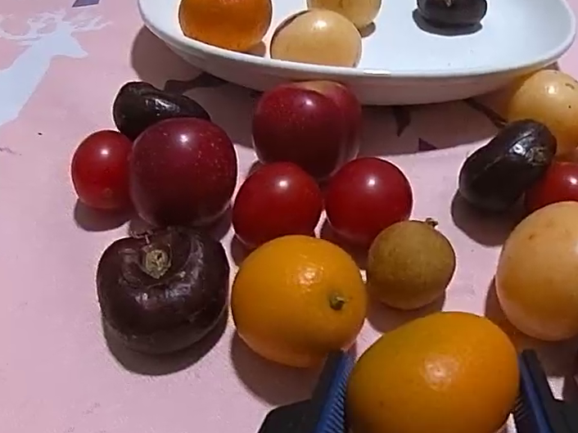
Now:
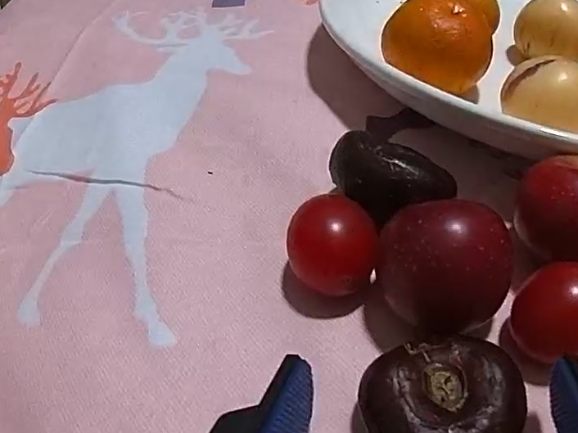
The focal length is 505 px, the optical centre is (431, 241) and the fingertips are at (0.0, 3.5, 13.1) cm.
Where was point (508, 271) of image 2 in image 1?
[233, 176]
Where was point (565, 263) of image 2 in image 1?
[278, 163]
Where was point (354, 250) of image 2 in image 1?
[115, 169]
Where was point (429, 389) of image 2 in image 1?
[142, 263]
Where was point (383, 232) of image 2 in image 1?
[131, 151]
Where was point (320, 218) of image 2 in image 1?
[94, 148]
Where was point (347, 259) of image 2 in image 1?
[110, 177]
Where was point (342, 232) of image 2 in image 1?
[108, 156]
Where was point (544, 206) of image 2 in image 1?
[267, 122]
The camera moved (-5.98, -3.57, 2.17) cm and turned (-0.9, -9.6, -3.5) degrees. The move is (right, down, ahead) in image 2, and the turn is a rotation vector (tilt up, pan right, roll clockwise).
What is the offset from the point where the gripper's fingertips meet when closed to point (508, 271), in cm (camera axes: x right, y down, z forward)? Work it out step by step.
In image 1: (233, 176)
Lens distortion: too large to triangulate
Depth ≈ 13.7 cm
Right of the camera = (x - centre x) · depth / focal length = (508 - 431) · 13.7 / 505 = 2.1 cm
Down from the camera = (y - centre y) · depth / focal length = (271 - 241) · 13.7 / 505 = 0.8 cm
Offset = (right, down, depth) - fingertips = (2.1, 0.8, 13.7) - (0.0, 3.5, 13.1) = (2.1, -2.7, 0.6) cm
If I closed now, would that point be between the fingertips? no
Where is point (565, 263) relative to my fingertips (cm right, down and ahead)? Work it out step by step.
In image 1: (278, 163)
Lens distortion: small
Corrected for the turn = (278, 163) rotated by (0.9, 9.6, 3.5) degrees = (371, 151)
Disparity in x = 371 - 565 = -194 px
Pixels from centre = 371 - 431 = -60 px
Depth = (focal length · move right - pixels from centre · move ahead) / disparity = (505 · (-5.98) - (-60) · 2.17) / (-194) = (-3019.9 - (-130.2)) / (-194) = -2889.7 / (-194) = 14.9 cm
Right of the camera ≈ 4.1 cm
Down from the camera ≈ 0.7 cm
Offset = (right, down, depth) - fingertips = (4.1, 0.7, 14.9) - (0.0, 3.5, 13.1) = (4.1, -2.8, 1.8) cm
If I closed now, would that point be between the fingertips? no
